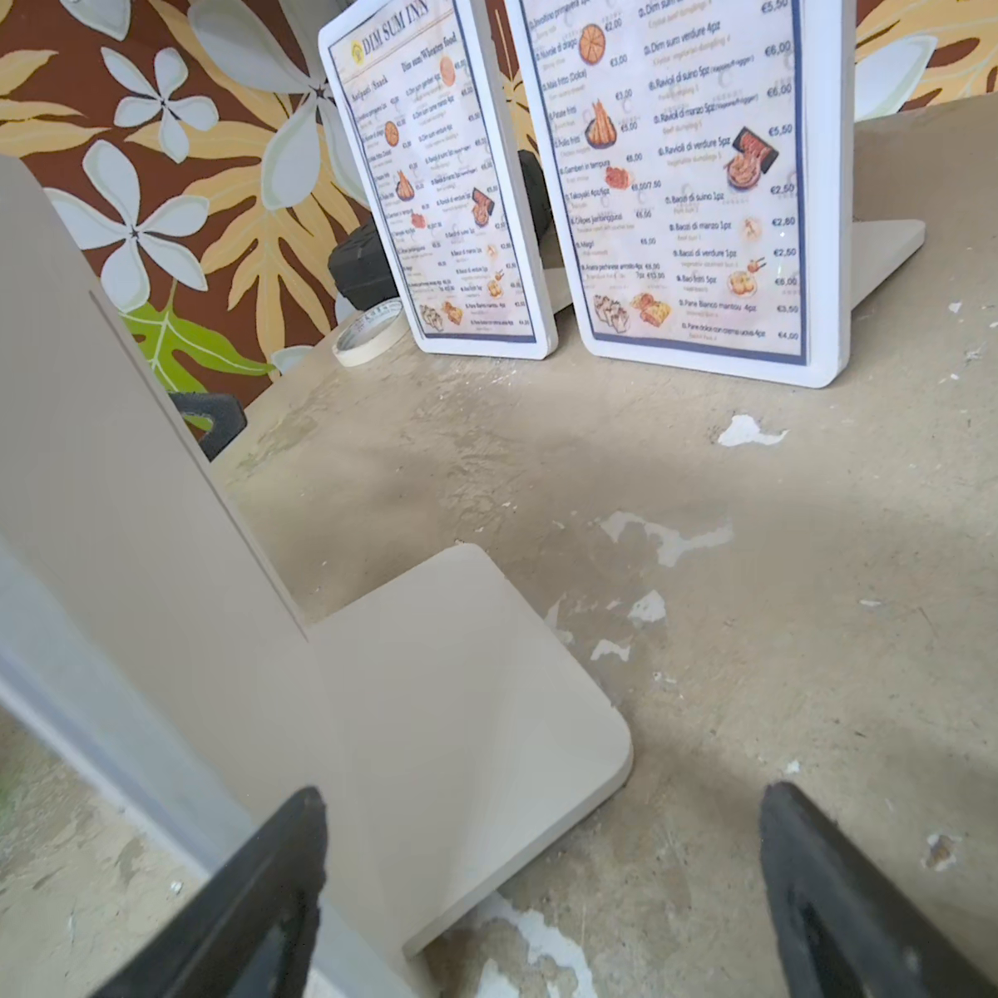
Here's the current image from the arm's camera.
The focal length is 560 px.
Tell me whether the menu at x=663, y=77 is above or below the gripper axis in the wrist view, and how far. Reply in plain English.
In end-effector coordinates, the vertical delta from the gripper's pointing axis to the menu at x=663, y=77 is 0.132m up.
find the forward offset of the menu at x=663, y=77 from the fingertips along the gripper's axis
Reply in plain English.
The remaining forward travel before the fingers are even with the menu at x=663, y=77 is 0.232m.
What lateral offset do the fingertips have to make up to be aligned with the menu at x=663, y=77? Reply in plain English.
The left/right gap between the gripper fingers and the menu at x=663, y=77 measures 0.051m to the right.
